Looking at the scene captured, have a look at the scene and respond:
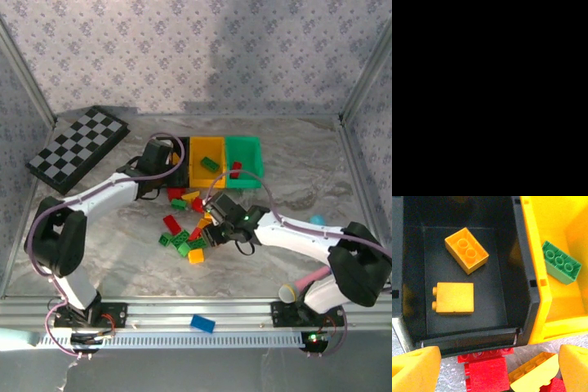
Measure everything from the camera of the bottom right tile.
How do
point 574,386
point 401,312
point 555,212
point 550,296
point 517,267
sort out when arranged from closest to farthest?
point 574,386 → point 401,312 → point 550,296 → point 517,267 → point 555,212

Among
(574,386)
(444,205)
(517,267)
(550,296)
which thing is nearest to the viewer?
(574,386)

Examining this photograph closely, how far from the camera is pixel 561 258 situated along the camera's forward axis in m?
0.221

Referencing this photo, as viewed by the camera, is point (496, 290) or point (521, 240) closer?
point (521, 240)

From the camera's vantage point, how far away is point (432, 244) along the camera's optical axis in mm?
216

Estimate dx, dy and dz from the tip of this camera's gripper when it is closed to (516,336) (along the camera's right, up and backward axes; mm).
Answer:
(23, -9, -74)

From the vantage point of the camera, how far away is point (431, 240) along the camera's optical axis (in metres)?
0.217

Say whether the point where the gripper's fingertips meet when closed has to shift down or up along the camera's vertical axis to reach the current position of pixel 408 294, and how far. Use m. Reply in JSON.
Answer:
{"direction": "up", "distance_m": 0.035}

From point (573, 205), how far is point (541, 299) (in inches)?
6.29

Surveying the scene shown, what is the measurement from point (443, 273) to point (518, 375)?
0.154 metres

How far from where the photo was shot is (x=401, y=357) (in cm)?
7.7

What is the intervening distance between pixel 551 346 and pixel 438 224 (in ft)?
0.740

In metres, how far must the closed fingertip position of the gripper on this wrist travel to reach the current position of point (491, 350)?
0.088

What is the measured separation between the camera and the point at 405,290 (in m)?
0.128

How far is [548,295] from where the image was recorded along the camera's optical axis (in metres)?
0.140

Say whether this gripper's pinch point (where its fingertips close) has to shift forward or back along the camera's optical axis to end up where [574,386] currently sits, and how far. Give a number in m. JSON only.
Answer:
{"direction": "back", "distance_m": 0.020}

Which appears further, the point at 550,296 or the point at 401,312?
the point at 550,296

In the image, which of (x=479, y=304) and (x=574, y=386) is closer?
(x=574, y=386)

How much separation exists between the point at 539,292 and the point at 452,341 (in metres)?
0.093

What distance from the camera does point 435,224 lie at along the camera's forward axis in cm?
21.8

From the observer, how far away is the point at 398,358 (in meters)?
0.076

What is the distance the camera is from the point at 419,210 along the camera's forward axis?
194 millimetres

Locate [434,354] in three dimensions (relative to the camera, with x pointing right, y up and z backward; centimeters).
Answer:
(-3.0, -3.3, -8.8)

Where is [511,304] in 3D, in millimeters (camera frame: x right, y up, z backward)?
(26, -13, -188)

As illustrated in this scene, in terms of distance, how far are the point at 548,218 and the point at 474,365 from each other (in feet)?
0.724

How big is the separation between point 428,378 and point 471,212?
195 millimetres

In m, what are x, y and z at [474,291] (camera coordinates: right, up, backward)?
(-0.020, 0.003, -0.210)
